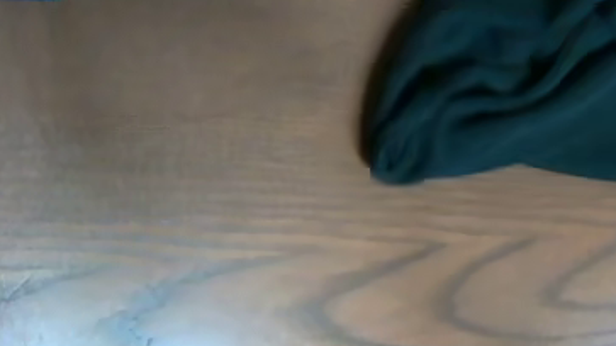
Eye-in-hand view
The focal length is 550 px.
- which one is more distant pixel (x=576, y=107) or pixel (x=41, y=180)
Answer in a sentence.
- Comparing how far pixel (x=576, y=107) and pixel (x=41, y=180) are from the camera, the farther is pixel (x=576, y=107).
- Find the distance between pixel (x=428, y=328) and the camera. I need it in cm. Answer in a sentence.
- Relative to the camera, pixel (x=428, y=328) sits at a depth of 37.0 centimetres.
- what is distance of pixel (x=33, y=214) to the camera
I need it in cm. Tell me briefly.
- The image puts pixel (x=33, y=214) at a depth of 29.0 centimetres.
- Where along the depth axis is pixel (x=409, y=314), counting from the camera? I need it in cm. Tell me briefly.
- The depth at pixel (x=409, y=314) is 36.5 centimetres.
- Distance of pixel (x=14, y=150) from the lens? I need it in cm. Tell me briefly.
- The camera sees pixel (x=14, y=150) at a depth of 28.8 centimetres.
- Find the depth of pixel (x=2, y=168). I need it in cm. Tell me briefly.
- Pixel (x=2, y=168) sits 28.5 centimetres from the camera.
- If you stretched a string from pixel (x=2, y=168) straight to pixel (x=409, y=314), how long would it be? I need it in cm. Tell me briefly.
- The Euclidean distance from pixel (x=2, y=168) to pixel (x=409, y=314) measures 25.8 centimetres.
- What's the length of the vector from pixel (x=576, y=107) to pixel (x=41, y=180)? I need it in cm. Tell me briefly.
- The straight-line distance between pixel (x=576, y=107) and pixel (x=41, y=180) is 35.4 centimetres.
